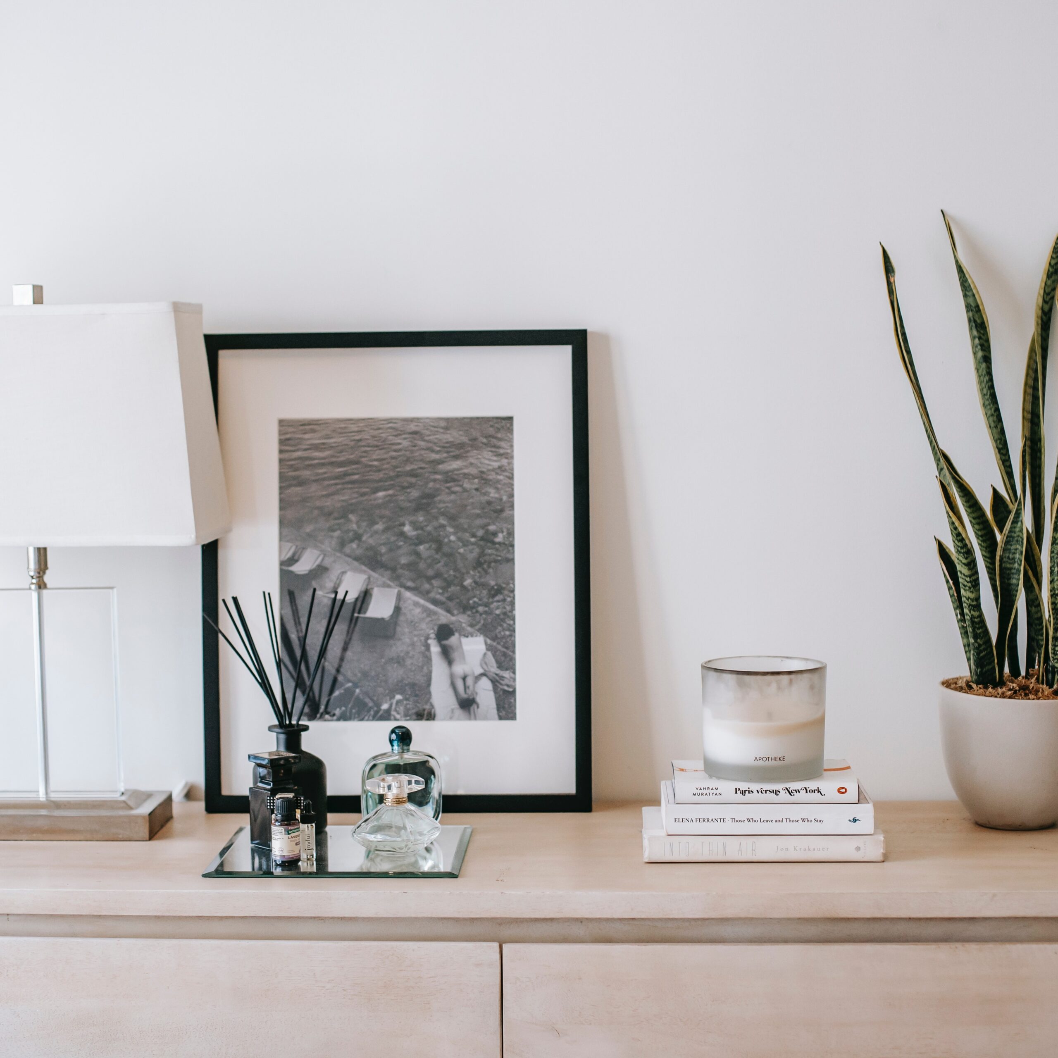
**Question:** Estimate how far from the lens the reed diffuser near (299, 679) is. In m, please. Round it. Answer in JSON.
**Answer:** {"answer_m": 1.5}

**Question:** What's the 3D distance the thin black reed stick near (324, 642) to the mirrored tray near (344, 858)? In m, please. Round it. Answer in JSON.
**Answer:** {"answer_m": 0.2}

**Question:** How far from the camera would you say the framed black and white photograph near (410, 556) is? In m, please. Round it. Answer in JSON.
**Answer:** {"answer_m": 1.5}

**Question:** What distance is the thin black reed stick near (324, 642) from the camera at? In m, please. Round it. Answer in JSON.
**Answer:** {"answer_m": 1.5}

**Question:** Estimate depth: the frosted glass candle jar near (763, 717). In m, please. Round it. Answer in JSON.
**Answer:** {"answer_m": 1.4}

